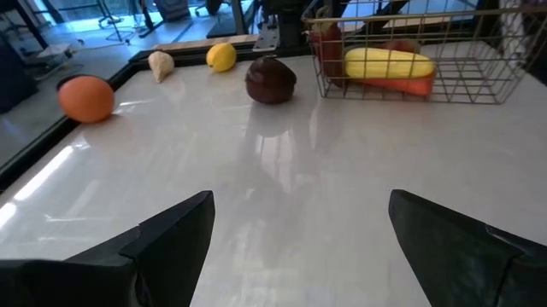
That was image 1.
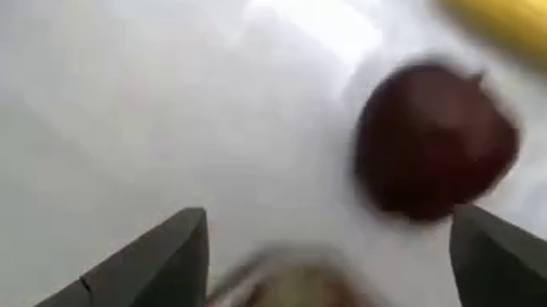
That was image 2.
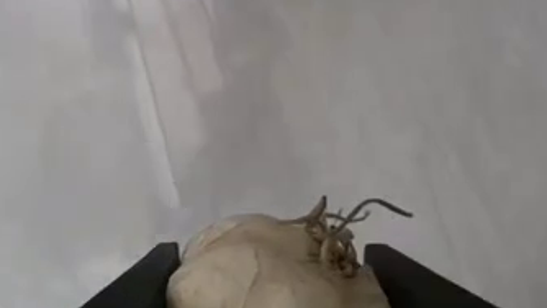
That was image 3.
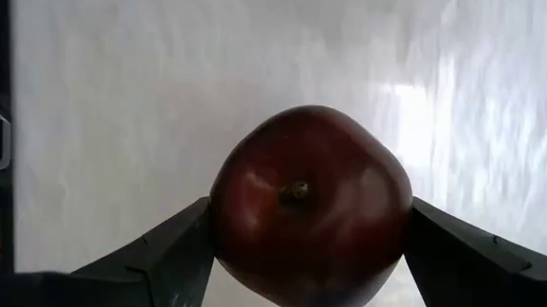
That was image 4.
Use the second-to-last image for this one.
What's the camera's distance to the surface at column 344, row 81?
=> Around 20.0 cm
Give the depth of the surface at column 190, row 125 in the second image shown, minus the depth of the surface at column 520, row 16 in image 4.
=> 10.7 cm
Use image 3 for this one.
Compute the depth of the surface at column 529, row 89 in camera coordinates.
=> Around 18.2 cm
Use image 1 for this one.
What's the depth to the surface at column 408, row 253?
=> Around 9.4 cm
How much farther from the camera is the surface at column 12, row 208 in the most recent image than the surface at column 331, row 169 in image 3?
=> 8.0 cm
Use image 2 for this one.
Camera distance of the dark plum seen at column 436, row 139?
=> Around 23.1 cm
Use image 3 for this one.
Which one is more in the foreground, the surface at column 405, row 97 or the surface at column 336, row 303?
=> The surface at column 336, row 303
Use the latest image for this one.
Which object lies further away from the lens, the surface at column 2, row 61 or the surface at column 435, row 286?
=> The surface at column 2, row 61
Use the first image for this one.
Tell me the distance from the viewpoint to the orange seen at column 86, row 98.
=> Around 42.9 cm
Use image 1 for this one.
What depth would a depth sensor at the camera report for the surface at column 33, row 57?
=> Around 318.3 cm
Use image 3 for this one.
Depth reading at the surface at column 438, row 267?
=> Around 16.2 cm
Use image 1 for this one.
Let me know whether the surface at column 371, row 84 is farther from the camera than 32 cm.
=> Yep
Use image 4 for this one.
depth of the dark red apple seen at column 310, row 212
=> Around 7.9 cm
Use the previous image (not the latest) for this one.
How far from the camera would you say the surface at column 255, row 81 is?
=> Around 21.0 cm
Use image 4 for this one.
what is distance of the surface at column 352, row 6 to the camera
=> Around 20.8 cm
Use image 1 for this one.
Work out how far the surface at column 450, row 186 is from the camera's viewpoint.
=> Around 27.0 cm
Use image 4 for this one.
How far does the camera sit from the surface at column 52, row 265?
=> Around 26.0 cm
